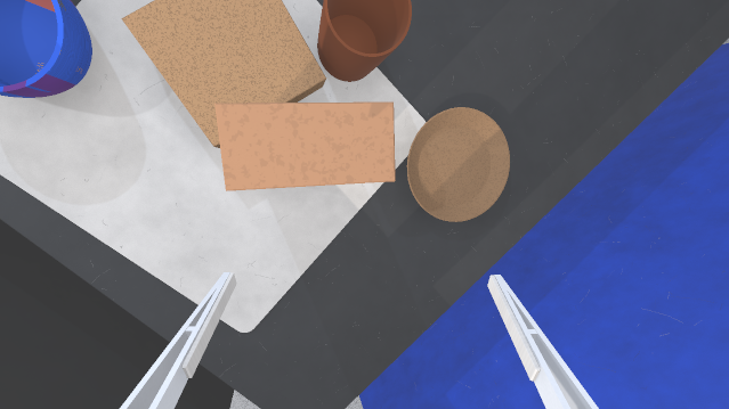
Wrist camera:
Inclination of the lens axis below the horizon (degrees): 75
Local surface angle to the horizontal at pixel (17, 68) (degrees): 0
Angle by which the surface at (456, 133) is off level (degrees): 0
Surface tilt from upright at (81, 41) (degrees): 7
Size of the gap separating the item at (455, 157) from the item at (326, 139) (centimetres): 8
